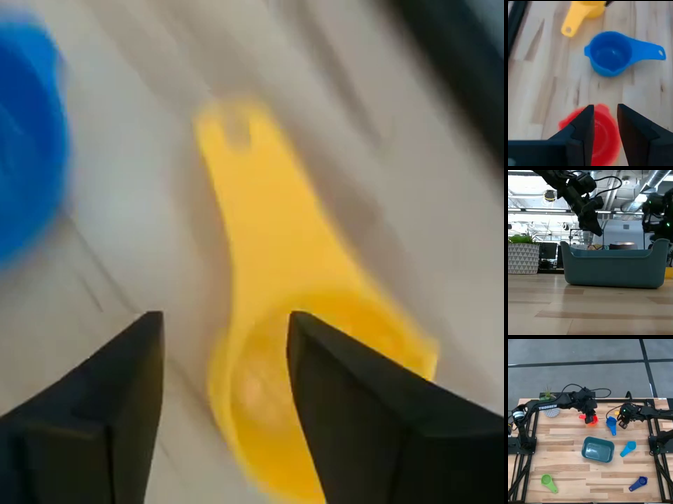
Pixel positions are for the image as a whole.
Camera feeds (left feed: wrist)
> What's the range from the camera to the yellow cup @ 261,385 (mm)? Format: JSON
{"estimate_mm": 166}
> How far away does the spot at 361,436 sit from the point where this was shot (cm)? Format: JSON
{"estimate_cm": 7.3}
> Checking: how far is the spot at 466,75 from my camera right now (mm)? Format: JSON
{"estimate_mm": 225}
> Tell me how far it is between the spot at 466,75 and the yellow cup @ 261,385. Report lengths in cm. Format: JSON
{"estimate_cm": 17.1}
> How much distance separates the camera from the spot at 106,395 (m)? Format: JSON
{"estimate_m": 0.063}
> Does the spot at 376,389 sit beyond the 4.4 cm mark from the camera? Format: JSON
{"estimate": true}
